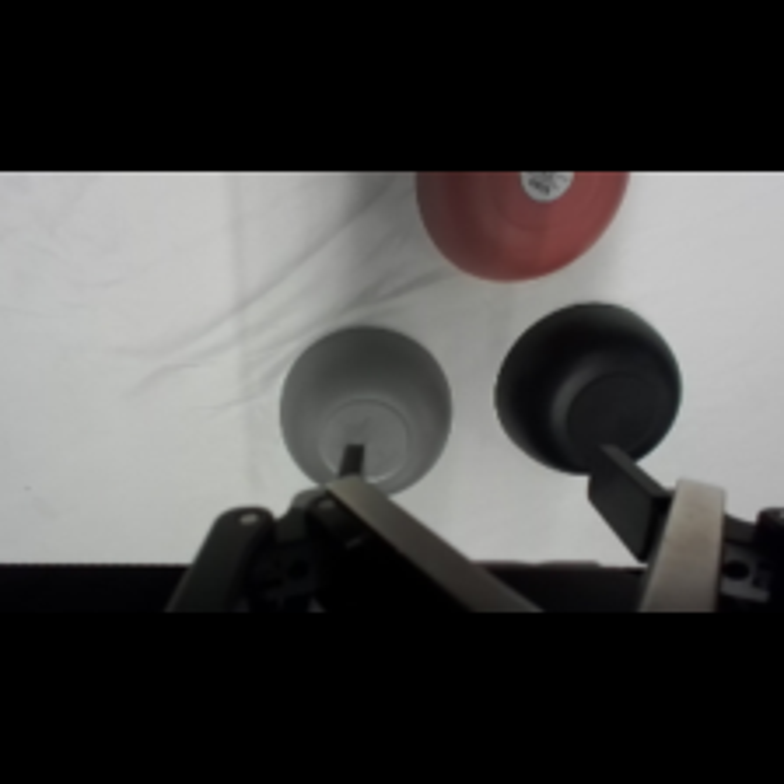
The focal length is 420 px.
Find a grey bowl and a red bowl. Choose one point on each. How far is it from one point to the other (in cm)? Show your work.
Grey bowl: pixel (365, 407), depth ≈ 37.0 cm
Red bowl: pixel (519, 215), depth ≈ 33.8 cm
Offset across the image ≈ 19.9 cm
Depth offset = 37.0 - 33.8 = 3.2 cm
Distance = √(offset across the image² + depth offset²) = √(19.9² + 3.2²) = 20.2 cm
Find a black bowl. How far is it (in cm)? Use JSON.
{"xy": [586, 390], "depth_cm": 38.5}
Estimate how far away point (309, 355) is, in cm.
40.5
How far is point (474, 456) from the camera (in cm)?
46.6
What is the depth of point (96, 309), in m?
0.39
